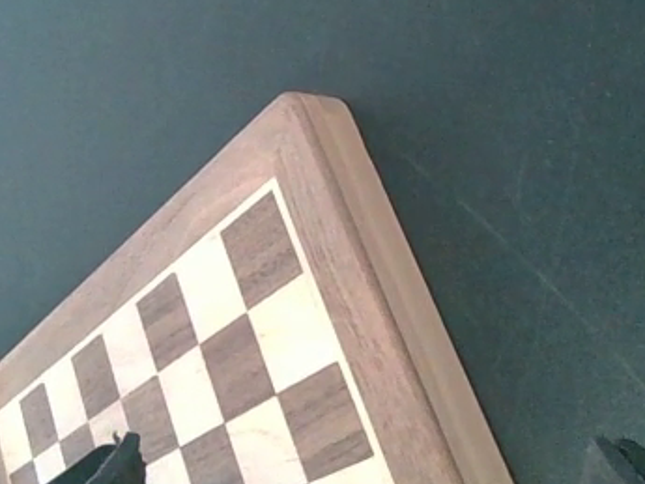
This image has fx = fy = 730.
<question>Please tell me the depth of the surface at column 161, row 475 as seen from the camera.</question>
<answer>approx. 11.3in</answer>
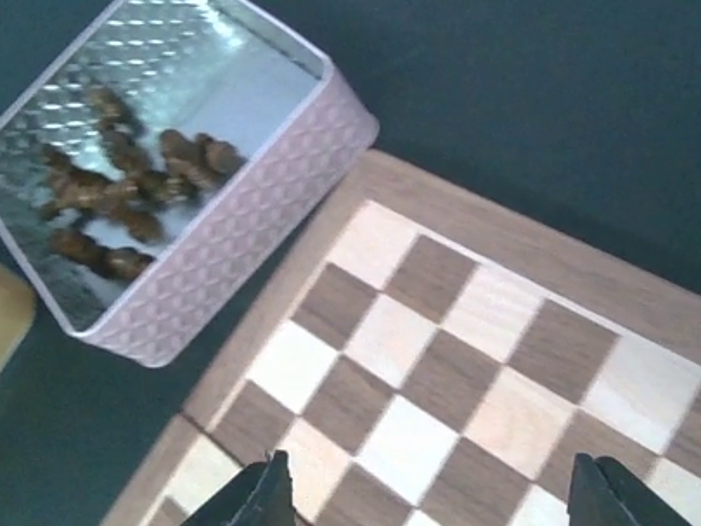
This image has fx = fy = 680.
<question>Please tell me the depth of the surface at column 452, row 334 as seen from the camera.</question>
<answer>approx. 10.2in</answer>
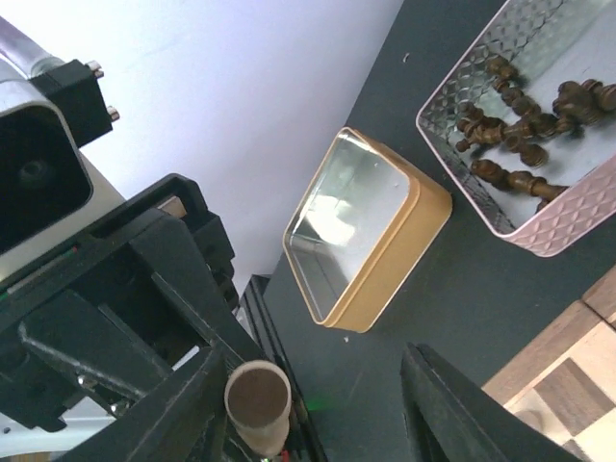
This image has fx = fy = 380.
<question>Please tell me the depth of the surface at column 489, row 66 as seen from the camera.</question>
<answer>approx. 13.3in</answer>
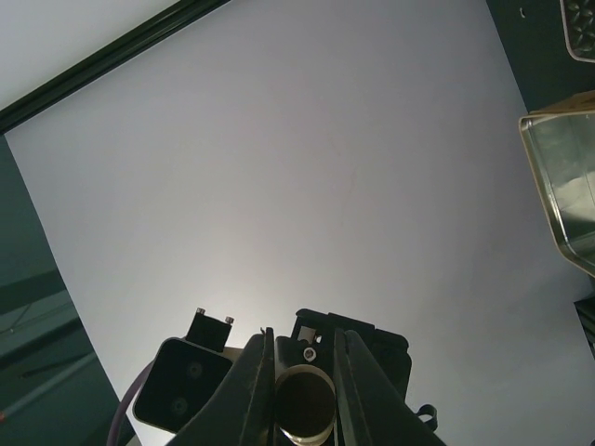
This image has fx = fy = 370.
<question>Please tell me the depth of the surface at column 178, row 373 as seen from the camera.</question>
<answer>approx. 7.4in</answer>
